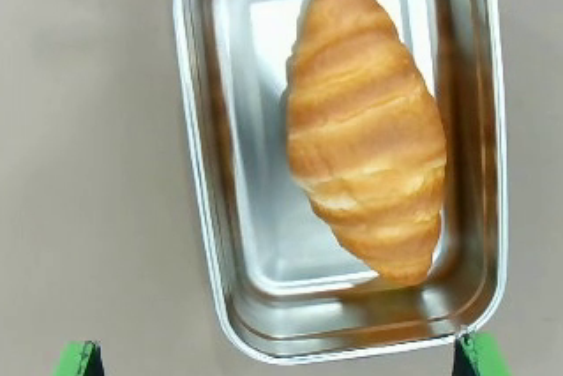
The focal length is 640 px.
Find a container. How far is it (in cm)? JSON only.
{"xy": [299, 299], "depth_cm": 32.5}
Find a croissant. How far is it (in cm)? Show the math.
Position in the image: (366, 149)
Opposite edges: (288, 129), (442, 129)
Apparent size = 442 − 288 = 154 px
Physical size ≈ 6.6 cm
Distance = focal length × physical size / apparent size = 640 × 6.6 / 154 = 27.4 cm
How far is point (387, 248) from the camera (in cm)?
28.4
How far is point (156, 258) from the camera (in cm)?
32.1
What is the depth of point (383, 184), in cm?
26.2
